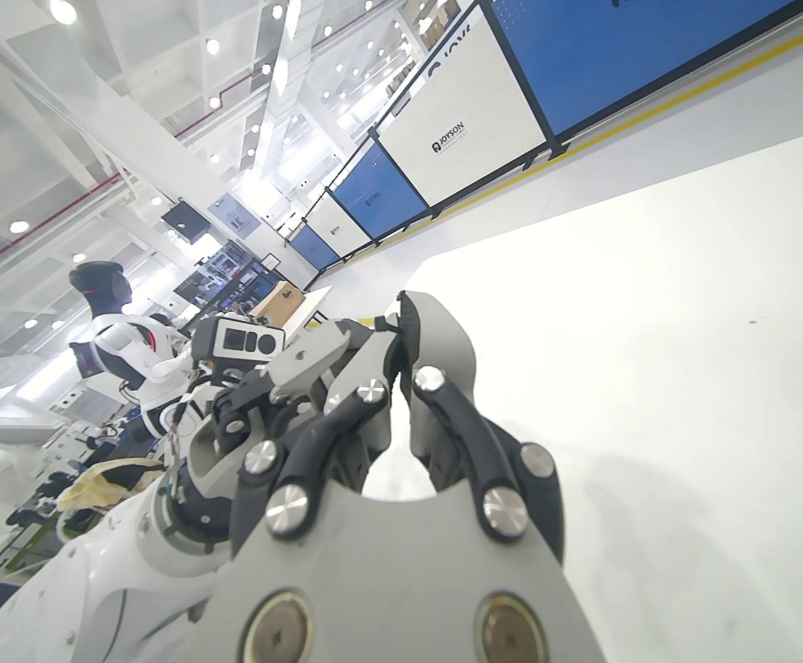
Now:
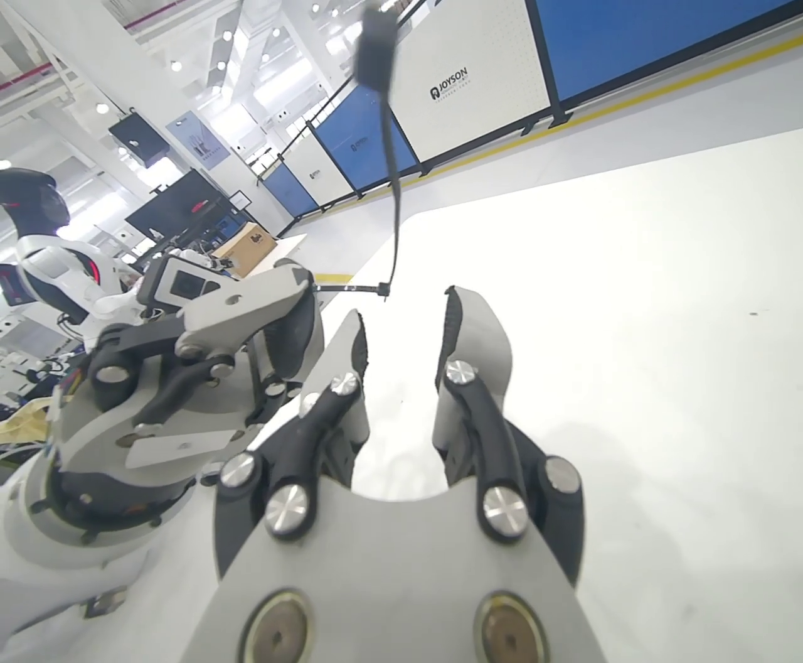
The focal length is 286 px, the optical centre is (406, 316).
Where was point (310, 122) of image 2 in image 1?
[328, 187]
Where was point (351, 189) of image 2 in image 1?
[369, 239]
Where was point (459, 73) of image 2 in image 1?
[456, 127]
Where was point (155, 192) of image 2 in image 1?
[199, 264]
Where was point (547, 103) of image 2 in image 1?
[543, 139]
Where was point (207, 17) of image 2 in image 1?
[239, 117]
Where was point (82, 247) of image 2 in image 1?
[142, 320]
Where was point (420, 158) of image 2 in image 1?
[430, 203]
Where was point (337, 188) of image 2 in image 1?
[356, 239]
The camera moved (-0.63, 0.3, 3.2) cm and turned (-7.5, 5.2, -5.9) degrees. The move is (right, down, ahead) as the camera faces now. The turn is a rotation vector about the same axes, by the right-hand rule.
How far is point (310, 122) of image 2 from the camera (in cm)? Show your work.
Same point in image 1: (328, 187)
Lens distortion: small
Corrected for the turn = (328, 187) rotated by (7.5, -5.2, 5.9) degrees = (310, 124)
Disparity in y = 124 − 122 = 2 px, too small to triangulate
Depth by eye ≈ 318.0 cm
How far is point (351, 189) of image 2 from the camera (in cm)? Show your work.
Same point in image 1: (369, 239)
Lens distortion: small
Corrected for the turn = (369, 239) rotated by (7.5, -5.2, 5.9) degrees = (351, 191)
Disparity in y = 191 − 189 = 2 px, too small to triangulate
Depth by eye ≈ 360.9 cm
